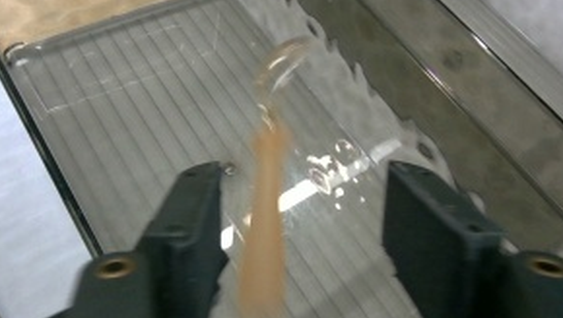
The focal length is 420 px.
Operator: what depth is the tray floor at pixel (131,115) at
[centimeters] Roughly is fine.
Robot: 23 centimeters.
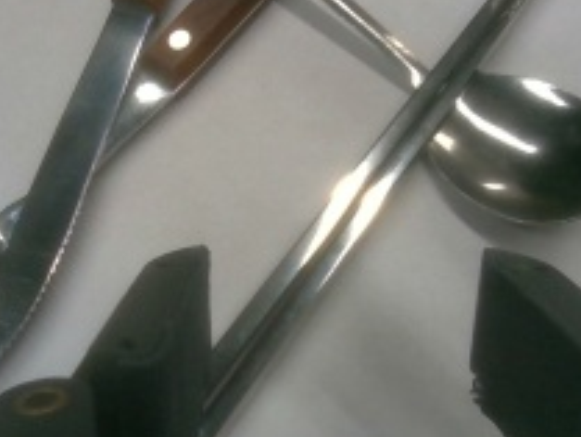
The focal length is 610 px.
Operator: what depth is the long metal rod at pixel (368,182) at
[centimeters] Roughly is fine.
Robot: 15 centimeters.
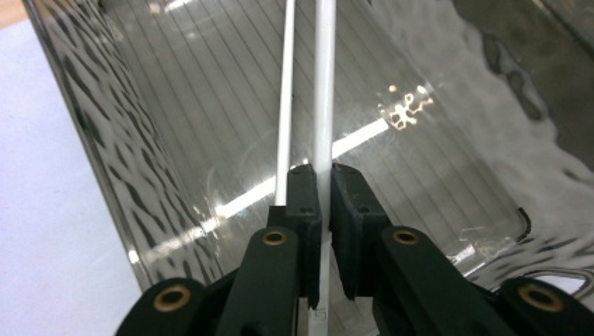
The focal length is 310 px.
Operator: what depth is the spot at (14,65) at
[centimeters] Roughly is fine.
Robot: 19 centimeters.
